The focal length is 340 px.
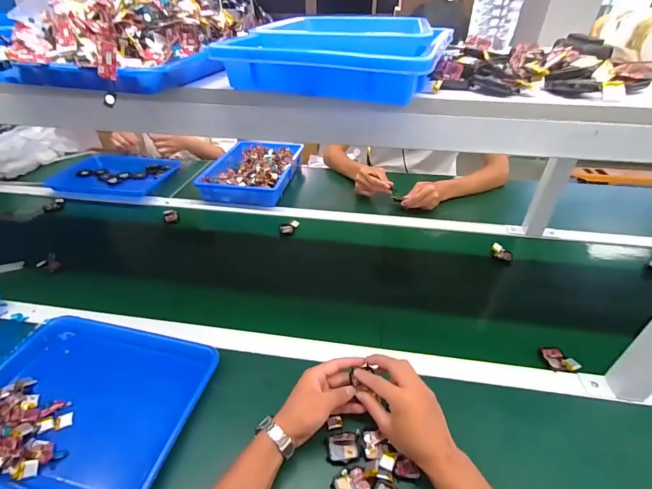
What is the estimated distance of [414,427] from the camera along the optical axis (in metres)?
0.412

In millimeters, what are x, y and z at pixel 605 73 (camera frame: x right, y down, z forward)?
(291, -178, 358)

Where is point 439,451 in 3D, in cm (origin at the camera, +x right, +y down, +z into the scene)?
(13.1, 23.9, 39.6)

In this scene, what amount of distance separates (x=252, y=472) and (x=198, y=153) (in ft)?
3.370

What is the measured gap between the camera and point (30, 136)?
109.4cm

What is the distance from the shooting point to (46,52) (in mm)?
335

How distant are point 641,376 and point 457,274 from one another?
0.717m

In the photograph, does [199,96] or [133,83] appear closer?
[133,83]

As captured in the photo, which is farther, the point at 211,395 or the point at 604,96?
the point at 211,395

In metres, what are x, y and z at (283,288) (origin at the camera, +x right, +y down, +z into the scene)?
(-0.102, 0.106, 0.829)

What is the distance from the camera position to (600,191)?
6.687ft

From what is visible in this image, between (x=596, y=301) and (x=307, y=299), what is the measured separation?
747mm

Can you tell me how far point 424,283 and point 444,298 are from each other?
86 millimetres

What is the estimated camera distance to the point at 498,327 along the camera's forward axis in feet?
3.740

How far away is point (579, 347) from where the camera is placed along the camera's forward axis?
95.4cm

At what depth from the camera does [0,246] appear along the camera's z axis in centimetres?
133.8

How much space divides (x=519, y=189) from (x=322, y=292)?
2.271ft

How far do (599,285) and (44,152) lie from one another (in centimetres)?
167.6

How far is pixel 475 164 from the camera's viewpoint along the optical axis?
51.74 inches

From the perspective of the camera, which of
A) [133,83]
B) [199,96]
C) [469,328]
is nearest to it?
[133,83]

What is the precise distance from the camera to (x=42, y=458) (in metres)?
0.446

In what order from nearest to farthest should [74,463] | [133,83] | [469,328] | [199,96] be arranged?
[133,83] < [199,96] < [74,463] < [469,328]

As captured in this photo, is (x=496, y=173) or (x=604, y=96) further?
(x=496, y=173)
